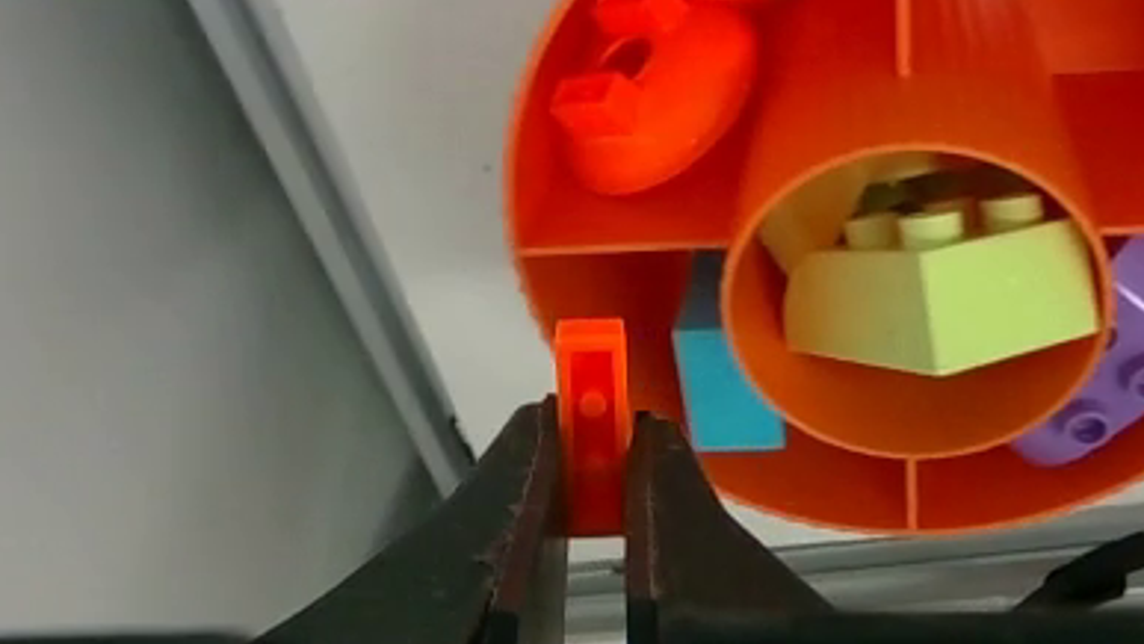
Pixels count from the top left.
<question>Which is true of the purple brick located at (1139, 358) compared with the tiny orange lego located at (589, 391): it is farther from the camera, or it is closer to the camera?</question>
<answer>farther</answer>
<question>Considering only horizontal position, should the yellow-green brick located at (941, 296) be moved right or left to be centred in the frame?</question>
<answer>left</answer>
<question>Which direction must the purple brick located at (1139, 358) be moved, horizontally, to be centred in the photograph?</question>
<answer>left</answer>
<question>To place the purple brick located at (1139, 358) at the tiny orange lego located at (589, 391), which direction across the image would it travel, left or right?</question>
<answer>left</answer>
